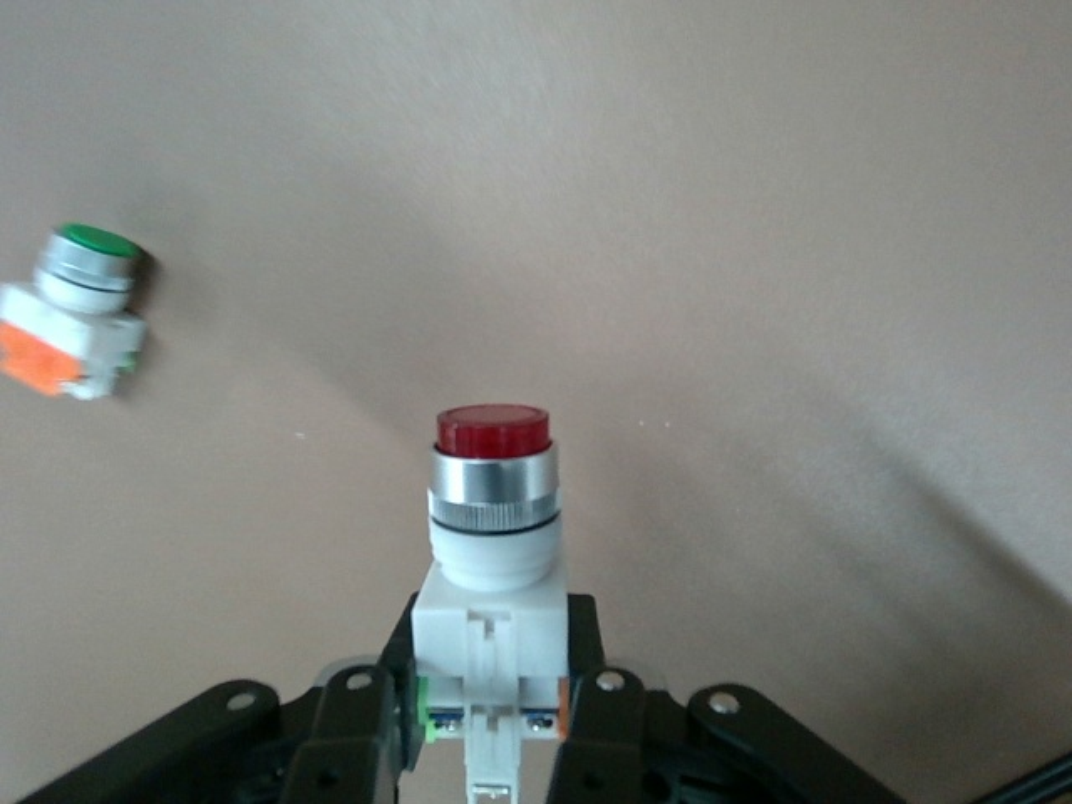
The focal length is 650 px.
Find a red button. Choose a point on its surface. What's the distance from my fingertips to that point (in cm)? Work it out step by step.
Where the fingertips would meet: pixel (500, 654), depth ≈ 16.4 cm
Red button: pixel (478, 431), depth ≈ 13.0 cm
Forward = object depth - fingertip depth = 13.0 - 16.4 = -3.4 cm
Right of the fingertips ≈ -0.2 cm
Down from the fingertips ≈ -5.8 cm
Total distance = √(forward² + right² + down²) = √((-3.4)² + (-0.2)² + (-5.8)²) = 6.7 cm
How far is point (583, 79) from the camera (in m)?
0.223
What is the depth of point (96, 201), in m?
0.257
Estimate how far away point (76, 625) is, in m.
0.307
